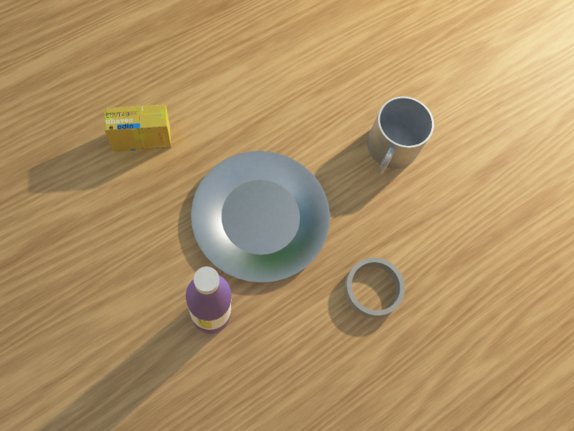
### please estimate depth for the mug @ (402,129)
Looks like 109.2 cm.

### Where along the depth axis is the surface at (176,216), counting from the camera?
It's about 100.9 cm away.

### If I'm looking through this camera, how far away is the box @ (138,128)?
Close to 96.8 cm.

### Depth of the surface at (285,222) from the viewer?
101.8 cm or so.

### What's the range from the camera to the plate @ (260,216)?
Roughly 101.7 cm from the viewpoint.

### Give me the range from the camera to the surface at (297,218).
The depth is 102.1 cm.

